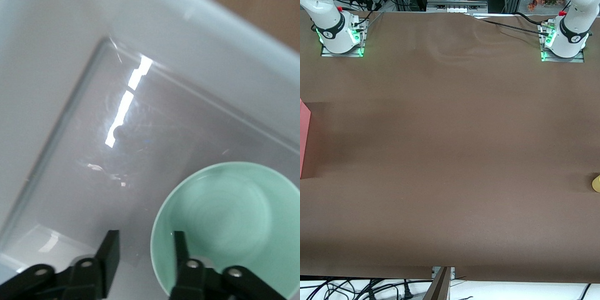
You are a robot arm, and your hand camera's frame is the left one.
Q: How much is the distance from the mint-green bowl at column 240, row 225 to the spot at pixel column 142, row 96?
A: Around 14.0 cm.
Q: Depth reading at the mint-green bowl at column 240, row 225?
A: About 20.7 cm.
Q: Depth estimate for the spot at pixel column 131, row 127, please.
A: About 20.7 cm from the camera.
Q: how far away is the spot at pixel column 142, row 96 from the camera in this shot
A: Close to 20.5 cm.
Q: Work out how far the spot at pixel column 59, row 53 is from the camera's viewpoint.
A: That's 20.4 cm.
Q: Depth to the spot at pixel column 24, row 88, please.
A: Looks like 20.9 cm.
